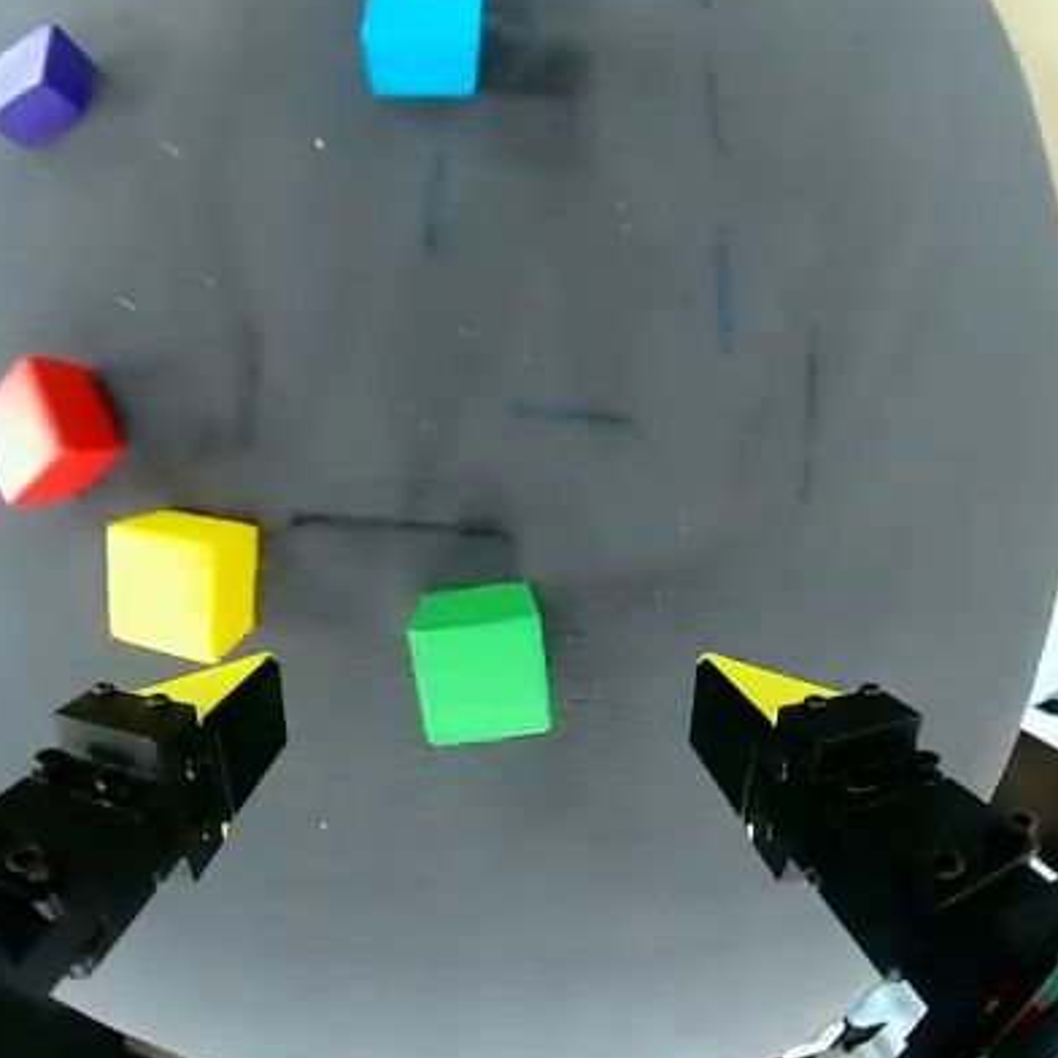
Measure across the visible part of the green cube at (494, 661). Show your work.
Physical span ≈ 2.9 cm
Edges: (413, 673), (544, 655)
Span in the image = √((544 - 413)² + (673 - 655)²) = 132 px
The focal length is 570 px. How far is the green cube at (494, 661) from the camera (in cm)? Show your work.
Depth = focal length · physical span / span in the image = 570 · 2.9 / 132 = 12.5 cm
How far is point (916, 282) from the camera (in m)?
0.151
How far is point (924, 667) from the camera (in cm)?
15.9
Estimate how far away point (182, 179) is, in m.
0.137
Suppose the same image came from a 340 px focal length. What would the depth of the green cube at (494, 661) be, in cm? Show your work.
Depth = focal length · physical span / span in the image = 340 · 2.9 / 132 = 7.5 cm
